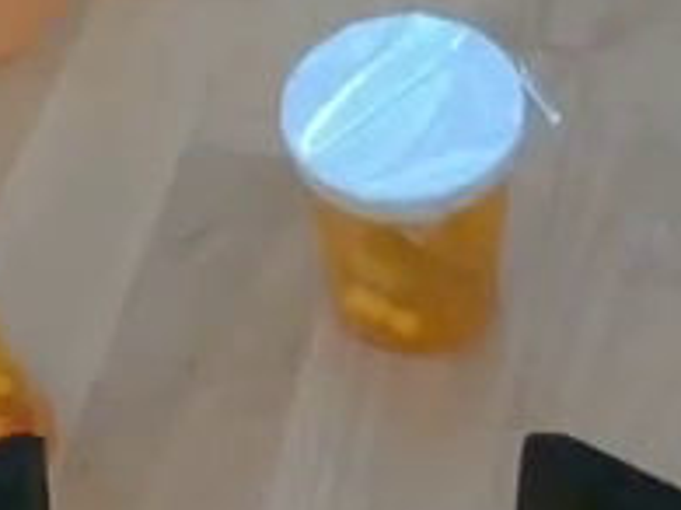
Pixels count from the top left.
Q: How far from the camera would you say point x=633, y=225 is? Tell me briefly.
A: It's about 273 mm away.
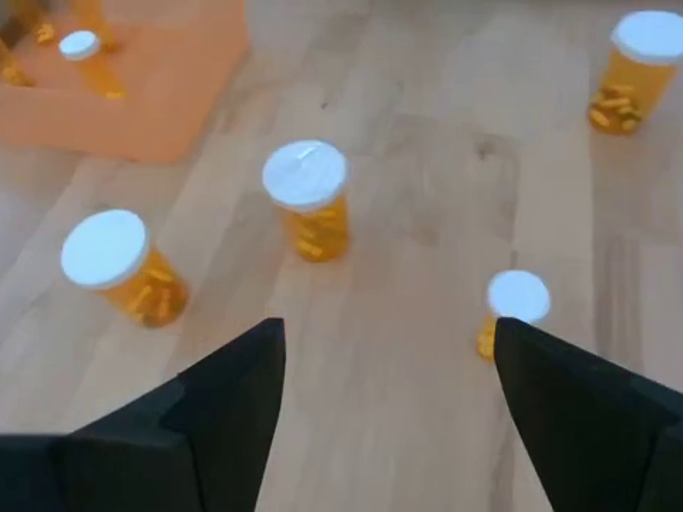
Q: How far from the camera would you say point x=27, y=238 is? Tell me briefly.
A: It's about 330 mm away.
